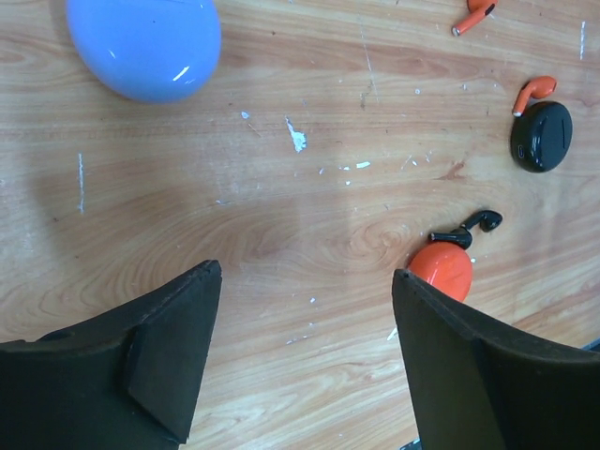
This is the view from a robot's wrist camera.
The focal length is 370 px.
Question: Tell me how much more distant the closed black case @ (x=542, y=136) is than point (x=118, y=175). I need it in centimeters.
Answer: 9.9 cm

Question: Tell me how much more distant the orange case @ (x=441, y=272) is than point (x=113, y=419). I need it in centimeters.
Answer: 14.8 cm

Question: Tell me how much more distant the lilac case @ (x=145, y=42) is than point (x=137, y=427). I need it in centimeters.
Answer: 3.8 cm

Question: Tell me how much more distant point (x=246, y=158) is than point (x=489, y=347). I need it in centimeters.
Answer: 9.5 cm

Question: Is point (x=147, y=14) less than 7 cm out from the lens? Return a boolean.
Answer: false

